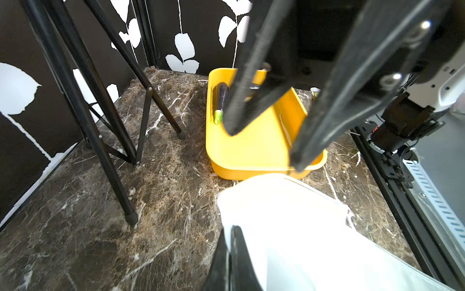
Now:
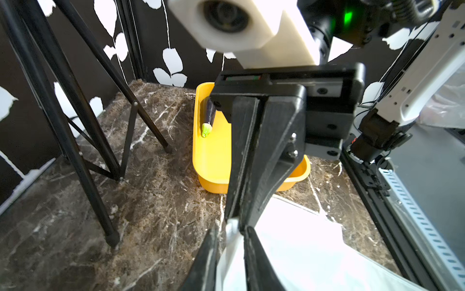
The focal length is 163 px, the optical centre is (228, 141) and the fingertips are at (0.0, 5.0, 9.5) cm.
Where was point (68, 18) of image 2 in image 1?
[85, 2]
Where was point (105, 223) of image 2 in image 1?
[125, 204]
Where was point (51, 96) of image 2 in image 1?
[72, 80]
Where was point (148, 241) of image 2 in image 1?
[164, 222]
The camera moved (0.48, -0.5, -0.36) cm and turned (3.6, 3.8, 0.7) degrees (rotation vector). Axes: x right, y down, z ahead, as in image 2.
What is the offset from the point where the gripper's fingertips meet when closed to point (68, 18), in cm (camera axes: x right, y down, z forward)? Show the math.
Match in image 1: (85, 2)
Lens distortion: small
With the camera's turn undone = (85, 2) rotated by (-3.6, -3.8, -0.7) degrees = (71, 13)
Parallax in y = 13 - 18 = -5 px, too small to triangulate
Depth by eye: about 17.7 cm
Right of the camera: about -17.5 cm
Down from the camera: about -12.5 cm
Offset = (right, down, depth) - fingertips = (-17.5, -12.5, 17.7) - (0.0, 5.0, 9.5) = (-17.5, -17.5, 8.2) cm
Between the fingers? no
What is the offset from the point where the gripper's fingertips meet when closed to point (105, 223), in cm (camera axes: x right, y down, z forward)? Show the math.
Match in image 1: (125, 204)
Lens distortion: small
With the camera's turn undone = (125, 204) rotated by (-3.6, -3.8, -0.7) degrees = (107, 221)
Parallax in x = 107 - 105 = 2 px, too small to triangulate
Depth by eye: about 24.6 cm
Right of the camera: about -18.5 cm
Down from the camera: about 11.8 cm
Offset = (right, down, depth) - fingertips = (-18.5, 11.8, 24.6) - (0.0, 5.0, 9.5) = (-18.5, 6.8, 15.1) cm
Between the fingers? no
